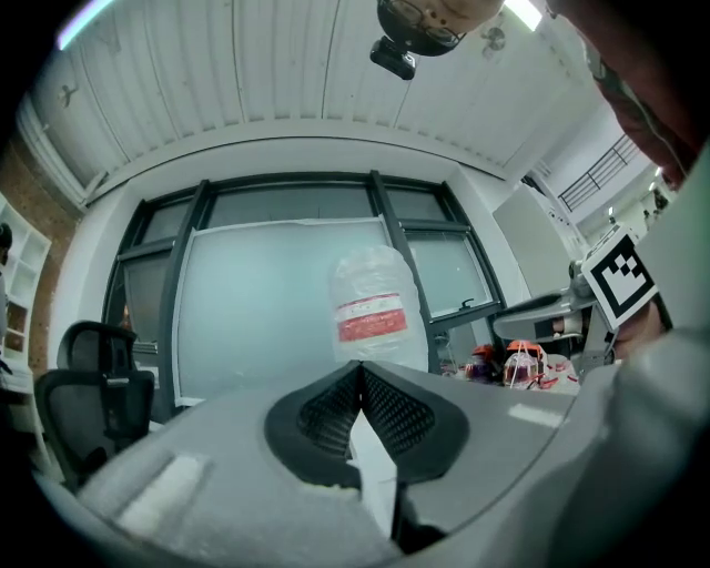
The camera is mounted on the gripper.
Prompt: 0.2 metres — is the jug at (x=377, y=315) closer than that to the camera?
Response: no

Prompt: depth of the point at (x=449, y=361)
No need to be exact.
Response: 135 centimetres

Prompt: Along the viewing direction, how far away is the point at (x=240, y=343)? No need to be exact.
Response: 83 centimetres

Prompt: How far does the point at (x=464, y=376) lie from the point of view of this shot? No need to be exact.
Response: 127 centimetres

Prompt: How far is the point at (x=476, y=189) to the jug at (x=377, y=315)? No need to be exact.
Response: 182 centimetres

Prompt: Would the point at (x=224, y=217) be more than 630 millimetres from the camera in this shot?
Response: yes

